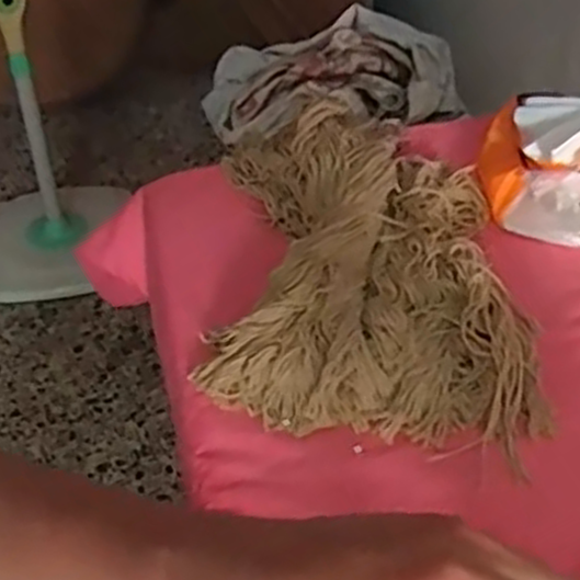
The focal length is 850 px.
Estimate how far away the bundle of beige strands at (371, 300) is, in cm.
66.6
